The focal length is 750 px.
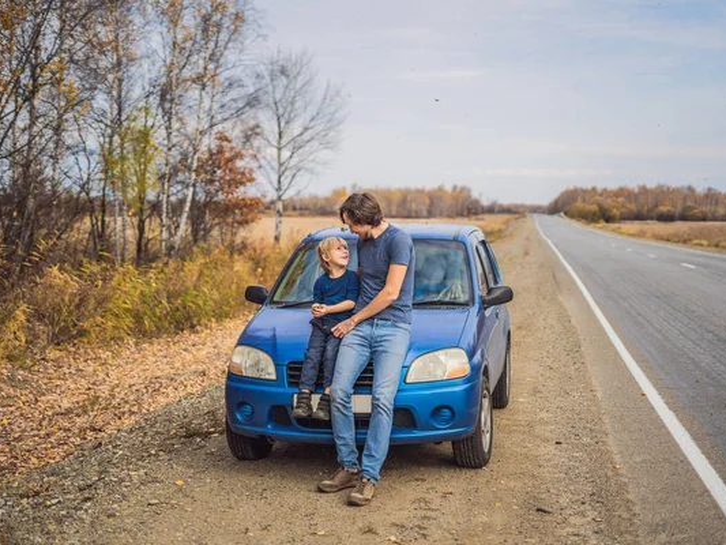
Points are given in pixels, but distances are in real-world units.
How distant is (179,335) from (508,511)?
7.71 m

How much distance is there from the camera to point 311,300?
584cm

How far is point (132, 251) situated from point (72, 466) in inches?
661

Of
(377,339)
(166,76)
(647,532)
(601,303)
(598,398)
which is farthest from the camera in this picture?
(166,76)

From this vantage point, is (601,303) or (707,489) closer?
(707,489)

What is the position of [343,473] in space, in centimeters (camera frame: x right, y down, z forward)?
(-12, 126, 471)

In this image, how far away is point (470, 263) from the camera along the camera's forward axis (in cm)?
599

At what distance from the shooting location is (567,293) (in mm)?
16402

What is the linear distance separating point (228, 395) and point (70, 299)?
6.43m

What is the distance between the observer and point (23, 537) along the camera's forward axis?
4141 mm

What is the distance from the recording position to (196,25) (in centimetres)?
2011

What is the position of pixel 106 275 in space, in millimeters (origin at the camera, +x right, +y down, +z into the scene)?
(-4085, 55, 12073)

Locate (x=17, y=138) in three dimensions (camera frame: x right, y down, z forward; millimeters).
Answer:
(-5681, -2204, 12461)

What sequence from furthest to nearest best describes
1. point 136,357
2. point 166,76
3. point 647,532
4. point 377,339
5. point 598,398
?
1. point 166,76
2. point 136,357
3. point 598,398
4. point 377,339
5. point 647,532

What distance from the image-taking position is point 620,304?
1423cm

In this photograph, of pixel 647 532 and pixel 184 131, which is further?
pixel 184 131

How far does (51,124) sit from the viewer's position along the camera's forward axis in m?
12.2

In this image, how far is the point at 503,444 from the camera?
568 cm

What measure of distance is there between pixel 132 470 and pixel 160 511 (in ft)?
2.92

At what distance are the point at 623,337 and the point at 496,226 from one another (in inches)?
2338

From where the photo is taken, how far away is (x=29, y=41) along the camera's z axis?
1065 cm

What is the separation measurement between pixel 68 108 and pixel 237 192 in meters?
19.4
